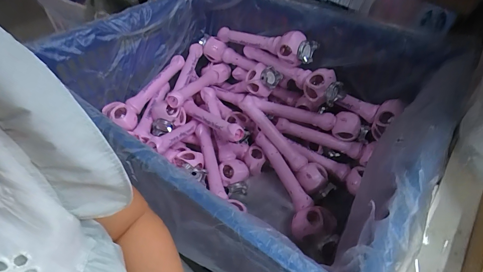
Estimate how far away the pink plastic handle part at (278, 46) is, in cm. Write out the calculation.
Endpoints: (221, 27), (312, 59)
Physical size ≈ 30.1 cm
Apparent size = √((312 - 221)² + (59 - 27)²) = 96 px
Focal length ≈ 290 px
Depth = focal length × physical size / apparent size = 290 × 30.1 / 96 = 90.9 cm
